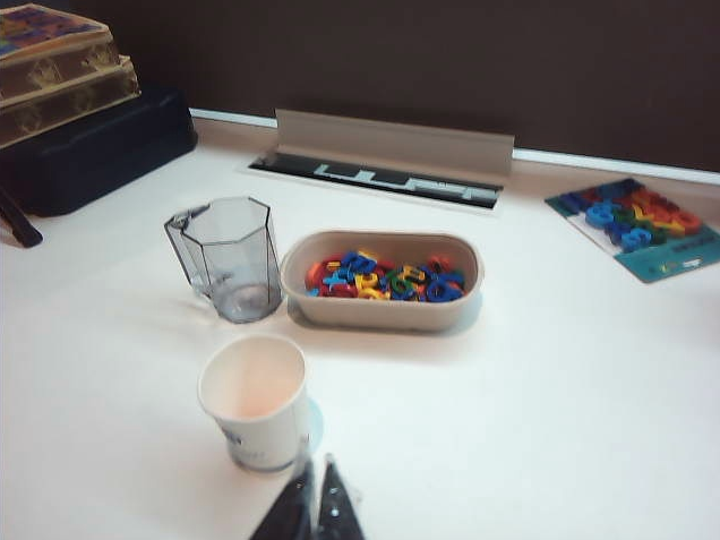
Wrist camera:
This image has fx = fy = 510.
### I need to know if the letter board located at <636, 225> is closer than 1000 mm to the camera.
Yes

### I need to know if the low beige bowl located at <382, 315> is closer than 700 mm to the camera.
Yes

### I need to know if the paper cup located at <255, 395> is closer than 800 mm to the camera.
Yes

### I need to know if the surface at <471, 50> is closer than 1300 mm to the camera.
Yes

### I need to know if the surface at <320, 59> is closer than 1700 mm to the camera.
Yes

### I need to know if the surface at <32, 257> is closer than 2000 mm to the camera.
Yes

